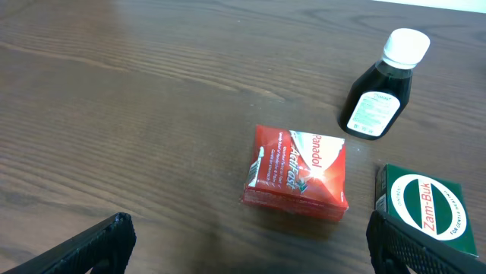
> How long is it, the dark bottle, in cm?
approx. 11.2 cm
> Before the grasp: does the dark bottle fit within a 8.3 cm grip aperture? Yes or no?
yes
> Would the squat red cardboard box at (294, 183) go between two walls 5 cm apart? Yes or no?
no
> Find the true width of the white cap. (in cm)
approx. 3.0 cm
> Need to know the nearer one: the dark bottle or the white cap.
the white cap
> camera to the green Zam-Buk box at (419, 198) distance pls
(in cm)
approx. 20.0 cm
